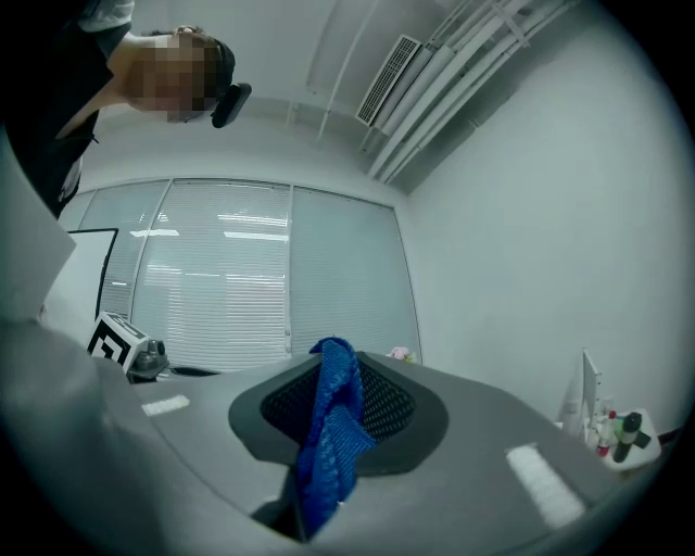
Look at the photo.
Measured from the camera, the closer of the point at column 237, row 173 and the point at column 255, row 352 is the point at column 255, row 352.
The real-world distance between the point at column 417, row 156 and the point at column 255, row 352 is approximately 242 cm.
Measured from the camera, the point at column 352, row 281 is 121 cm away.
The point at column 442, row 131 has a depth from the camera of 127 cm.
